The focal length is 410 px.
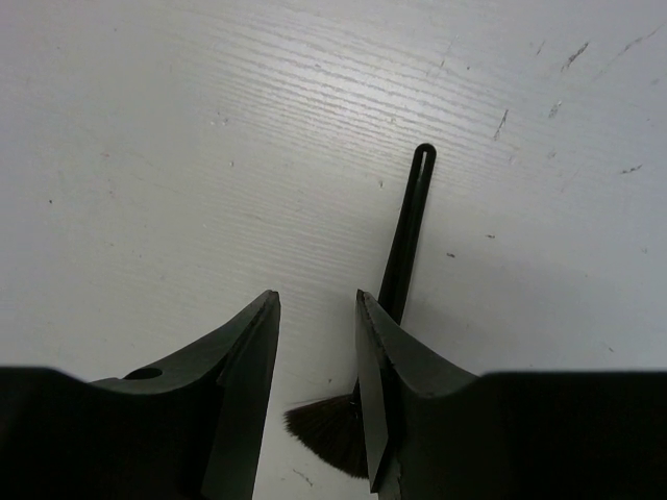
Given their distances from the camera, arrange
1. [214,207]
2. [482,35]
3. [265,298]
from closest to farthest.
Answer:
[265,298] → [482,35] → [214,207]

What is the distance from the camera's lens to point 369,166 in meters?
0.213

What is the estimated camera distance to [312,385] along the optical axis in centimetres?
23.8

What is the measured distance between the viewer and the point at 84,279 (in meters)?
0.250

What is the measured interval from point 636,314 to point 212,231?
229 millimetres

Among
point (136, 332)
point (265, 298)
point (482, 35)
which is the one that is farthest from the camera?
point (136, 332)

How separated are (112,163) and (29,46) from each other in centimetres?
8.0

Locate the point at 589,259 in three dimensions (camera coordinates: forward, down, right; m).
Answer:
(0.204, 0.002, 0.129)

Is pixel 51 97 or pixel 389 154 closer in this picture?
pixel 389 154

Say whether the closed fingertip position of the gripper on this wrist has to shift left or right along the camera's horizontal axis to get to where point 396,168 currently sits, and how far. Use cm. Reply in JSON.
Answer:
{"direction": "right", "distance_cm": 3.9}

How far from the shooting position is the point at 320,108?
21.2cm

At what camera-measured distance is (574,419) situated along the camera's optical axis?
32mm

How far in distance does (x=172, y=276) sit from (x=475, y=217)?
0.174 m

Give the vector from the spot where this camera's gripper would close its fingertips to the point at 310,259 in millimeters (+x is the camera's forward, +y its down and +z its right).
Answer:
(76, -15, -7)

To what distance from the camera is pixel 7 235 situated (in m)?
0.253

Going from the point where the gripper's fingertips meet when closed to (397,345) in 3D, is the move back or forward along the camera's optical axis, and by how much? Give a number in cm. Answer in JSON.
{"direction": "back", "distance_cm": 5.4}

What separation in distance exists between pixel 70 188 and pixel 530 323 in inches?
10.76

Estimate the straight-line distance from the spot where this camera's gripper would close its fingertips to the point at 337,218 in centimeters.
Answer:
8.0

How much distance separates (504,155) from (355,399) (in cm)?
15.2

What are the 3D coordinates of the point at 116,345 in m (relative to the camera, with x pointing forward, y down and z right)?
(0.254, 0.056, -0.137)

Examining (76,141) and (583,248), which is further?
(76,141)

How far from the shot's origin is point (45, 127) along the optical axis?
0.238 m

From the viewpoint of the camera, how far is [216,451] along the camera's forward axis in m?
0.072

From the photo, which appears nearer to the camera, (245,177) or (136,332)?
(245,177)

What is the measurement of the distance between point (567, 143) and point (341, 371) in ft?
0.549

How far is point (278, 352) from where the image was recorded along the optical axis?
0.238 metres

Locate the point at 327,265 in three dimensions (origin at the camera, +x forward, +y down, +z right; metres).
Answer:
(0.225, 0.005, -0.003)
